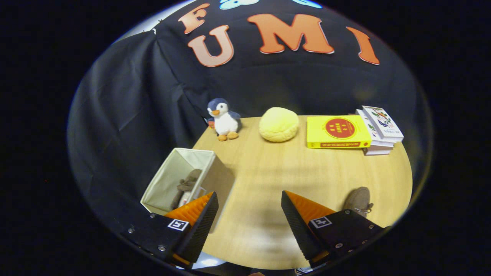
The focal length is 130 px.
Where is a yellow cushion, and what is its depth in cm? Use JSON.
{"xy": [279, 124], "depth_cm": 45.9}
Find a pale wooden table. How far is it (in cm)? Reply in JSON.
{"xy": [261, 180], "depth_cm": 41.2}
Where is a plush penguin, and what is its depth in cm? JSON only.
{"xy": [224, 119], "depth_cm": 58.3}
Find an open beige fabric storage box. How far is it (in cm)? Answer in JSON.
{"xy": [174, 177], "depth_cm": 39.1}
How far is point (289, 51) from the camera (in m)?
0.42
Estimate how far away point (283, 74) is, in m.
0.54
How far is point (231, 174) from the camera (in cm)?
40.4
